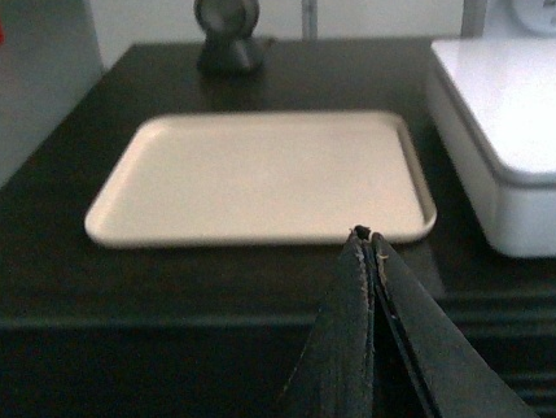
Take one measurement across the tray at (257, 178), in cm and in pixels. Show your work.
Physical size ≈ 30.3 cm
Endpoints: (107, 181), (422, 176)
Size in the image = √((422 − 107)² + (181 − 176)²) = 315 px
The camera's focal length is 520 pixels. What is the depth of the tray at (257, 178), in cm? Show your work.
Depth = focal length × physical size / size in the image = 520 × 30.3 / 315 = 50.0 cm
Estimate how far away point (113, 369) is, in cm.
41.1
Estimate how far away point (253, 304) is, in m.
0.384
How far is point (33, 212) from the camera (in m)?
0.483
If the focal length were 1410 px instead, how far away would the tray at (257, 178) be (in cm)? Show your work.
Depth = focal length × physical size / size in the image = 1410 × 30.3 / 315 = 135.6 cm
